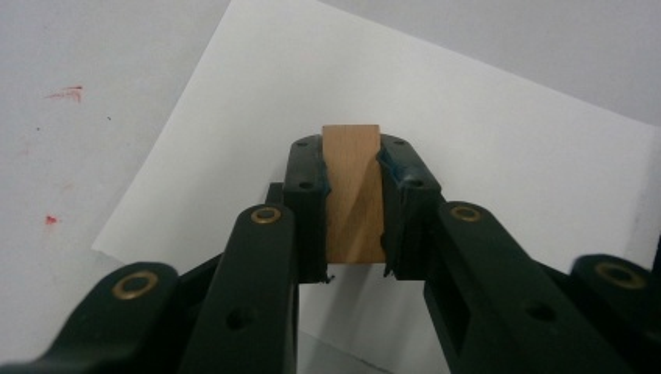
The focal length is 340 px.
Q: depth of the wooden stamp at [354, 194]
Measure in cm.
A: 9.6 centimeters
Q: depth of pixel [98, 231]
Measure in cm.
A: 10.8 centimeters
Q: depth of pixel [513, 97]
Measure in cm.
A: 11.2 centimeters
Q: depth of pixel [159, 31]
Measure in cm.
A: 11.7 centimeters
